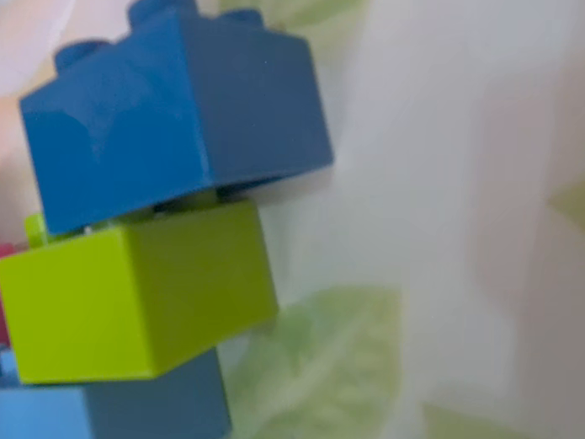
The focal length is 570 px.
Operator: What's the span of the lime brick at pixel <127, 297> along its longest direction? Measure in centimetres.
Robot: Roughly 4.5 cm at its longest.
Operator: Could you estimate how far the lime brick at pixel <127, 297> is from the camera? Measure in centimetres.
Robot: 8.1 cm, roughly.
